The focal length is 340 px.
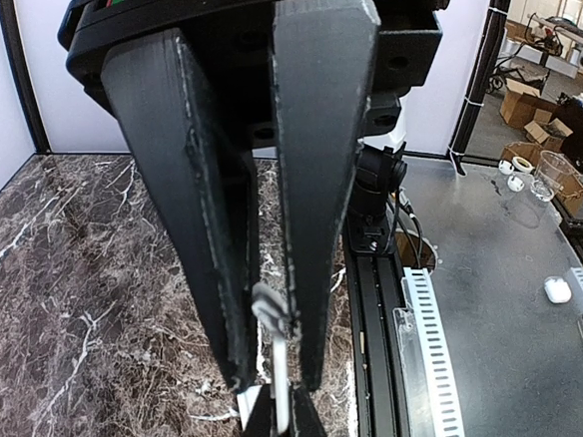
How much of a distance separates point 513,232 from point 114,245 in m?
0.70

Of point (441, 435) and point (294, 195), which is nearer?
point (294, 195)

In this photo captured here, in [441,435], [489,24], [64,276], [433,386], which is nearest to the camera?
[441,435]

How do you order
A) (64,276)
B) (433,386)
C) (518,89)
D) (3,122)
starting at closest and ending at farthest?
(433,386), (64,276), (3,122), (518,89)

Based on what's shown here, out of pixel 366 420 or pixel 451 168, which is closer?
pixel 366 420

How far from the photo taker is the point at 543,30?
114.44 inches

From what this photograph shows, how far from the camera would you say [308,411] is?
0.245 ft

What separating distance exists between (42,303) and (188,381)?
0.25 m

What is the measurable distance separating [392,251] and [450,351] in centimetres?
17.7

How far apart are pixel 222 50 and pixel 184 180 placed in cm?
3.1

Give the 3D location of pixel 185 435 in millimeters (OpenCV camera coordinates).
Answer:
(-108, 227, 296)

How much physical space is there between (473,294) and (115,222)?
57.6cm

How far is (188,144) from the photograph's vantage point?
6.0 centimetres

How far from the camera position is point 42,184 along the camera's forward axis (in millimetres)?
578

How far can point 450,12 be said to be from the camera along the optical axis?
52.5cm

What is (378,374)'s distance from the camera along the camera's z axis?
0.37 metres

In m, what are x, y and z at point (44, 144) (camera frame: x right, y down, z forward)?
(-0.638, -0.193, 0.713)

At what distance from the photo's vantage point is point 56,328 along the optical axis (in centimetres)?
36.2

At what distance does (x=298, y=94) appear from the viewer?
0.190ft

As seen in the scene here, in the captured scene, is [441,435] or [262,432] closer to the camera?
[262,432]

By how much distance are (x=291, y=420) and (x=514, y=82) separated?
13.649 feet

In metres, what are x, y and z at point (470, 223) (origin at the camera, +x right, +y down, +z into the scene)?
(0.329, 0.011, 0.572)

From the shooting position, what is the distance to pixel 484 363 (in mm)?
370
